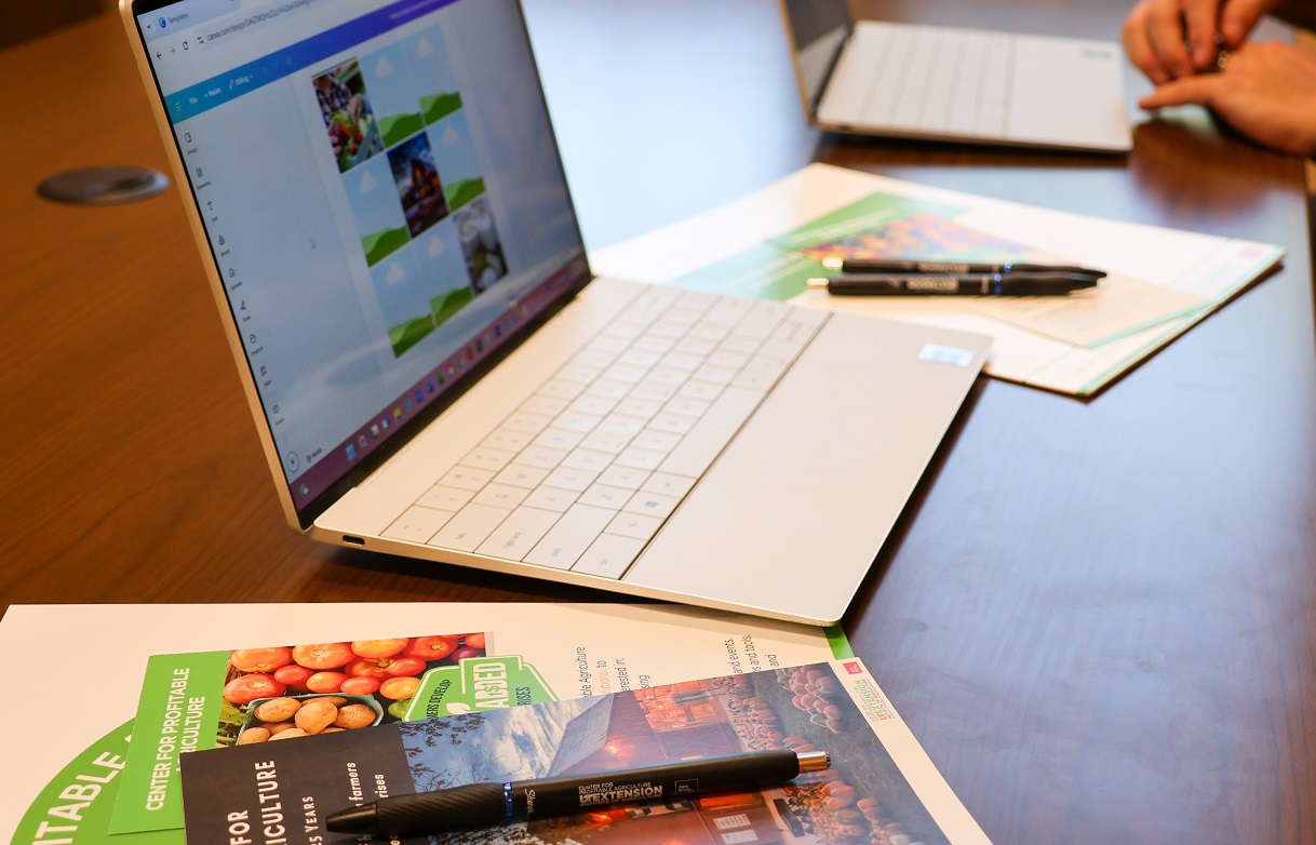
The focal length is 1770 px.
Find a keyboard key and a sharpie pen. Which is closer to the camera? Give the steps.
Keyboard key: pixel (712, 432), depth ≈ 66.4 cm
Sharpie pen: pixel (571, 794), depth ≈ 51.6 cm
Comparison: 51.6 < 66.4
Answer: sharpie pen
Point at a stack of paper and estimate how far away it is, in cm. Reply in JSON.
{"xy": [958, 233], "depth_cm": 86.6}
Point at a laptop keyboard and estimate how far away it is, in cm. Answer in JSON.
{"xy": [614, 433], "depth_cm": 66.2}
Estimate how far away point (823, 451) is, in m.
0.655
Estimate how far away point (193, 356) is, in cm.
74.7
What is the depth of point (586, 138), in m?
0.984
